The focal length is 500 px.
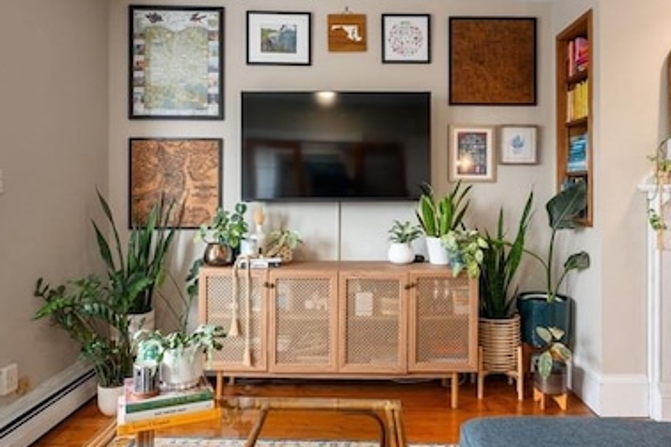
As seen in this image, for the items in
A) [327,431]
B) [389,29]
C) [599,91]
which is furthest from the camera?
[389,29]

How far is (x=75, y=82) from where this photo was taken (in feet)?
9.33

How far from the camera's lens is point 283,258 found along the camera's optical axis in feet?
10.1

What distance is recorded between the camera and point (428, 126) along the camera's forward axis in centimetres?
312

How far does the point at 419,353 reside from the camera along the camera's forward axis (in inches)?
113

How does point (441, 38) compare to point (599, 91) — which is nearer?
point (599, 91)

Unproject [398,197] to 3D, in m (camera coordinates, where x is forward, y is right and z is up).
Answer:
(3.17, 0.40, 0.17)

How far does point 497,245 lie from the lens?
3051 mm

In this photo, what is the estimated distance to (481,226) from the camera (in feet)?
10.8

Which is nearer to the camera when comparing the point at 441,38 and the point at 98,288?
the point at 98,288

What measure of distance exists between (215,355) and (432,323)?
1236 mm

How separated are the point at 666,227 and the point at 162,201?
2921 mm

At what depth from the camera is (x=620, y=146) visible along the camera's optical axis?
263 cm

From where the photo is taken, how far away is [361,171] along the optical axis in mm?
3133

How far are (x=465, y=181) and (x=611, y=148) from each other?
90 cm

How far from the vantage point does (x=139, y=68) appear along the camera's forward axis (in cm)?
323

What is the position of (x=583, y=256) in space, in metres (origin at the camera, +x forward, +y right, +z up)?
(2.86, 1.42, -0.18)

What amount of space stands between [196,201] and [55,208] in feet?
2.71

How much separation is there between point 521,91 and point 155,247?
2.58 meters

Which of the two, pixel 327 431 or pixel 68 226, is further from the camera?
pixel 68 226

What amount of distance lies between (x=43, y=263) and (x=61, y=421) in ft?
2.66

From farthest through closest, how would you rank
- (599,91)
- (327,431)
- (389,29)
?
(389,29), (599,91), (327,431)

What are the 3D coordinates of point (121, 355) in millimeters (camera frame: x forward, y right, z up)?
(2723, -1120, -686)
